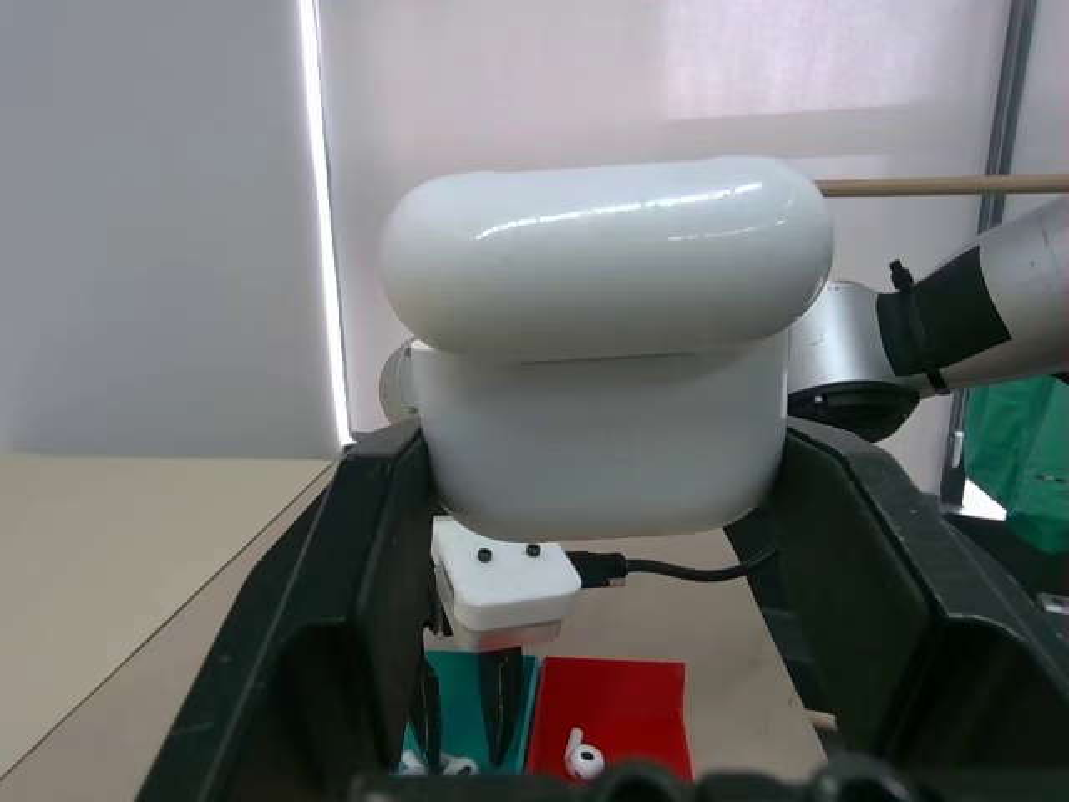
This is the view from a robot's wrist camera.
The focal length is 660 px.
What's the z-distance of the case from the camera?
Approx. 9 centimetres
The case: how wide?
Approx. 5 centimetres
